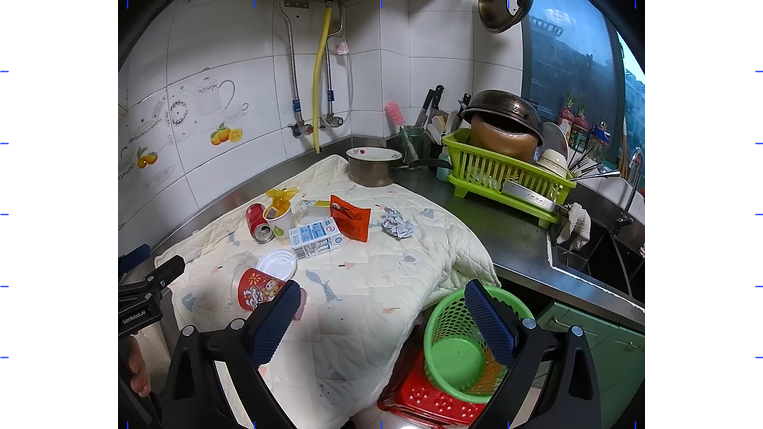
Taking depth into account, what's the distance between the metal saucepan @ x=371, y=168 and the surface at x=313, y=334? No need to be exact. 48 cm.
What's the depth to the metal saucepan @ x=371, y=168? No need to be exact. 60 cm.
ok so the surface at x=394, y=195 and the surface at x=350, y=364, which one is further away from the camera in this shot The surface at x=394, y=195.
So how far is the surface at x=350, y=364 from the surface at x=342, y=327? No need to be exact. 6 cm.
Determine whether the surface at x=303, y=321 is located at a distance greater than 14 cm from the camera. Yes.
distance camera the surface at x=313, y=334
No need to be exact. 28 cm.
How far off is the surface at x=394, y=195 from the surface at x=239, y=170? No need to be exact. 47 cm.
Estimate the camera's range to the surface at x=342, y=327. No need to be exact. 29 cm.
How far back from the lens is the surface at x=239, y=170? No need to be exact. 46 cm.
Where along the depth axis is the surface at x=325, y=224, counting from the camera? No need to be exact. 43 cm.
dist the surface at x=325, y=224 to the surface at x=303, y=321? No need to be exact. 21 cm.
